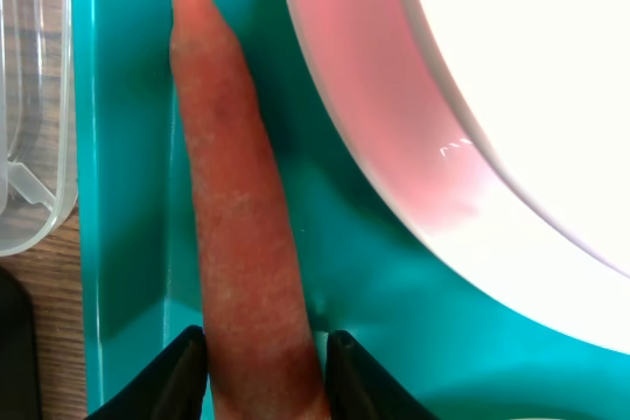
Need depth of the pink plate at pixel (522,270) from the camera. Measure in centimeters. Around 7.4 centimeters.
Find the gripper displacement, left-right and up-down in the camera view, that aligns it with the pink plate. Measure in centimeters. Right 5.1 centimeters; up 2.9 centimeters.
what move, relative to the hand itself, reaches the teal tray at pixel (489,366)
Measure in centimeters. Right 6.1 centimeters; down 1.1 centimeters; forward 0.3 centimeters.
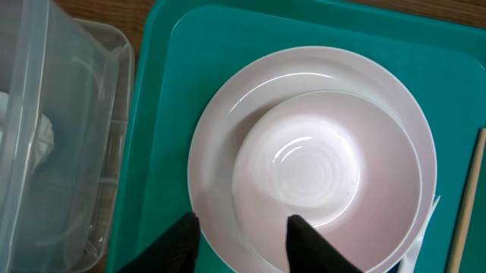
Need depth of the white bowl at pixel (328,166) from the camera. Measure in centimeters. Around 19.0 centimeters.
